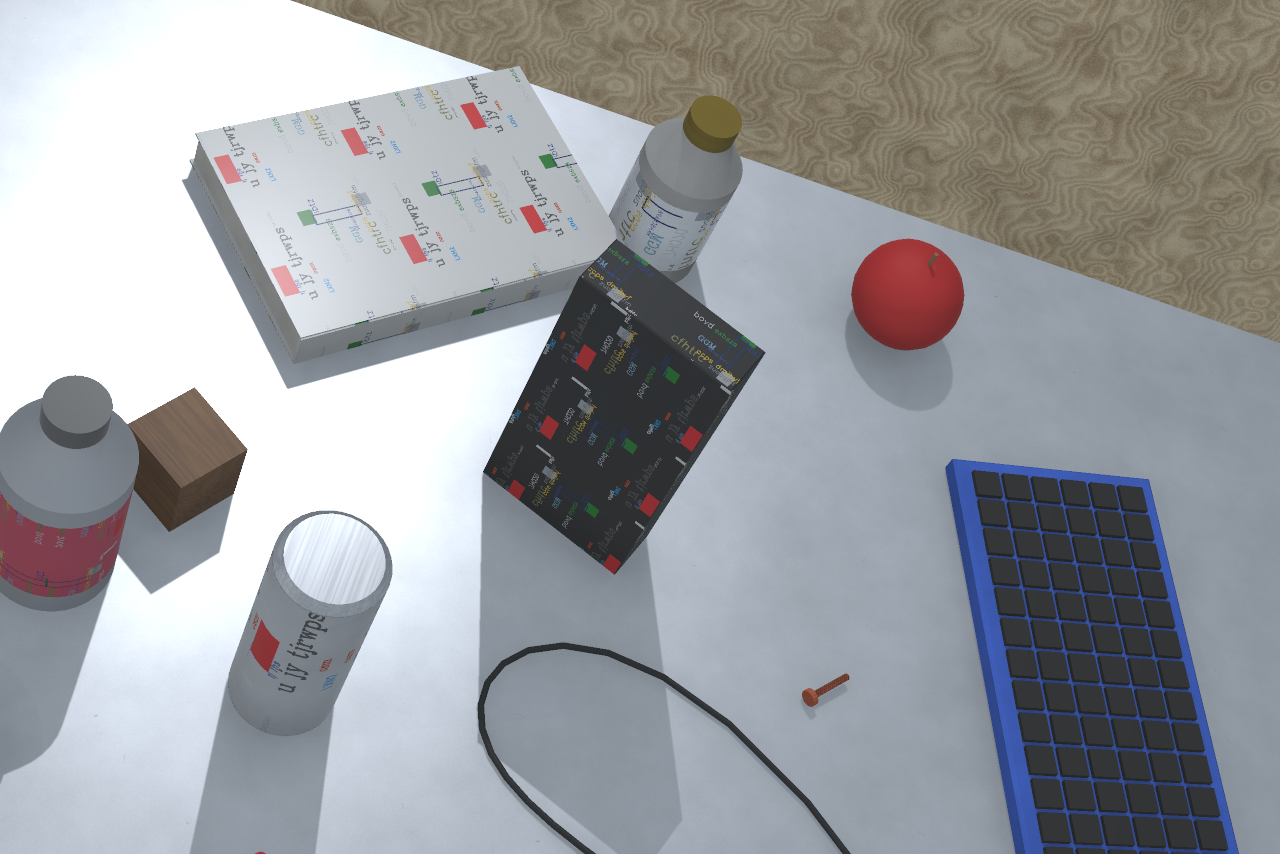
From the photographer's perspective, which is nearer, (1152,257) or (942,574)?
(942,574)

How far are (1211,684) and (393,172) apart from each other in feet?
1.803

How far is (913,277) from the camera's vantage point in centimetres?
122.9

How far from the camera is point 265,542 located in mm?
1073

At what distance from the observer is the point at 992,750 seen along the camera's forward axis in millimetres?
1144

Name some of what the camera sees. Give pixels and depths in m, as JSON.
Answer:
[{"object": "box", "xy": [619, 405], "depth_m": 1.035}, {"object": "bottle", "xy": [680, 186], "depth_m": 1.172}]

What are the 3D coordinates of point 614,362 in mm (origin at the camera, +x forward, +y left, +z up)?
(1017, 12, 31)

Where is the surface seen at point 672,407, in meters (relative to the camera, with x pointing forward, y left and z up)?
(1.014, -0.016, 0.009)

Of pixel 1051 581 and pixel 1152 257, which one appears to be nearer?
pixel 1051 581

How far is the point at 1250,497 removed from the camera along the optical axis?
130.2cm

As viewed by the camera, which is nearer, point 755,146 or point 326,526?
point 326,526

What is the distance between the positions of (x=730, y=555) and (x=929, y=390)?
188 millimetres

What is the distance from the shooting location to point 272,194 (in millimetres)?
1160

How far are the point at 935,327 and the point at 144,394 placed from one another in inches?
17.83

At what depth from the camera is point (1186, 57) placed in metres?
1.579

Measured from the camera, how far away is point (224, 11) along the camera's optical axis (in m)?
1.251

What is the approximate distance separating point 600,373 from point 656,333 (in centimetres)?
5.2

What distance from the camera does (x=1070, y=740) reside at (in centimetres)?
114.2
